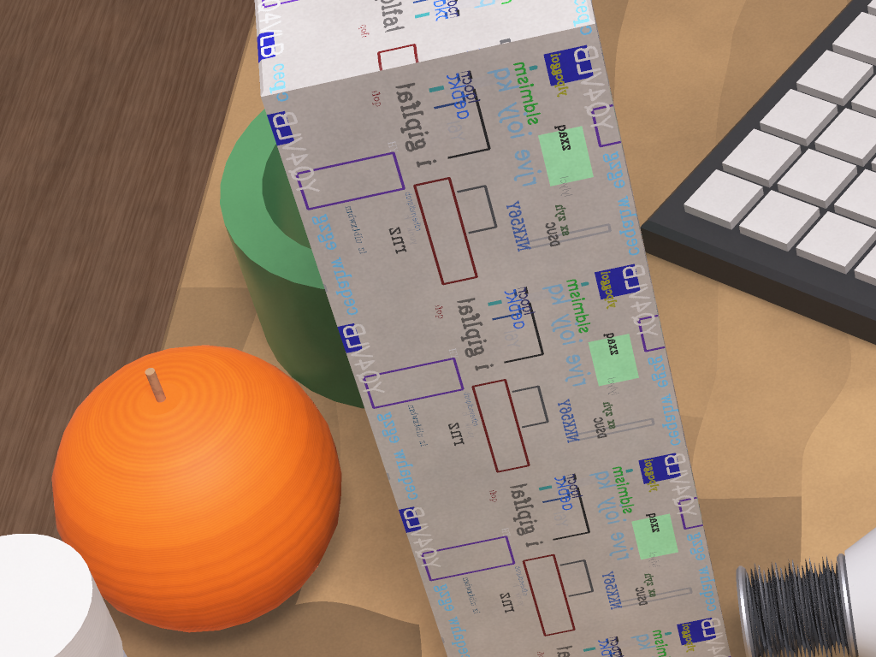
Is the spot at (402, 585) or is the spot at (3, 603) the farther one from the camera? the spot at (402, 585)
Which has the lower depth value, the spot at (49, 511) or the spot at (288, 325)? the spot at (288, 325)
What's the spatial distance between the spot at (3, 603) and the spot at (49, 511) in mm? approx. 1549 millimetres
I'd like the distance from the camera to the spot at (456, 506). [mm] approx. 628 millimetres
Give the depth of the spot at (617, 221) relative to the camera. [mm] approx. 571 millimetres
